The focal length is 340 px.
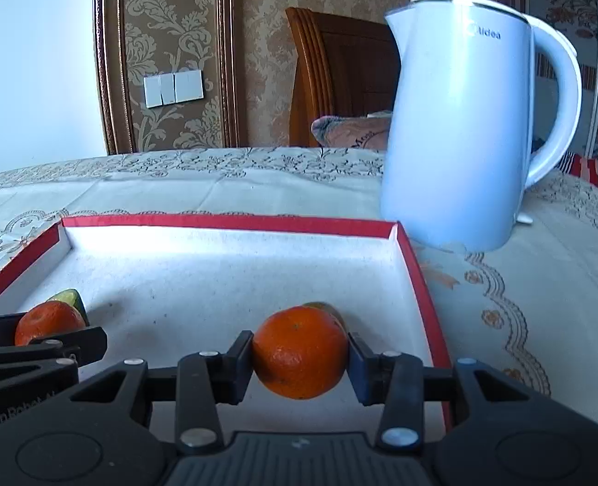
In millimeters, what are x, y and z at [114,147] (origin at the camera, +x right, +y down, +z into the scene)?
(-505, -266, 823)

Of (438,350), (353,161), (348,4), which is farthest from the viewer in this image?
(348,4)

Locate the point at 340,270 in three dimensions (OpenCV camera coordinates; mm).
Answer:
(32, 21, 261)

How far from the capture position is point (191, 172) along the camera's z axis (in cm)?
47.2

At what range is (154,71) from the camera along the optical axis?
810mm

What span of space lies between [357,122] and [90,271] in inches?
38.63

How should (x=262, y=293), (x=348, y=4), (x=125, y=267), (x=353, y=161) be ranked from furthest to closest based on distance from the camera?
(x=348, y=4) > (x=353, y=161) > (x=125, y=267) > (x=262, y=293)

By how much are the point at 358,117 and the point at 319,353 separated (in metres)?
1.14

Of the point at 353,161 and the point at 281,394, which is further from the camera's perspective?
the point at 353,161

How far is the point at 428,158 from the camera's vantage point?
0.28m

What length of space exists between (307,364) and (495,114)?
260mm

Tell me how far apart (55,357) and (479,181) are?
320 millimetres

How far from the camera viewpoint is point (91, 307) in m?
0.22

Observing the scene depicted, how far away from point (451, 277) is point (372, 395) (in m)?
0.19

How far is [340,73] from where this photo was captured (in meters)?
1.12

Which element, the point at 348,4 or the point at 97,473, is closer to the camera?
the point at 97,473

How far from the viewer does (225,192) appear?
1.321ft

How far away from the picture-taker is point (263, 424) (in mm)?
153

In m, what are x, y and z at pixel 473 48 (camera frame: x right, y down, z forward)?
(0.144, -0.163, 0.225)

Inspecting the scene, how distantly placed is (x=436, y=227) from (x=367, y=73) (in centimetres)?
111.2

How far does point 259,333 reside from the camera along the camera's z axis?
0.421ft

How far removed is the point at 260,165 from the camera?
483 mm

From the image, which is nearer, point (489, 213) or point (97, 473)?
point (97, 473)
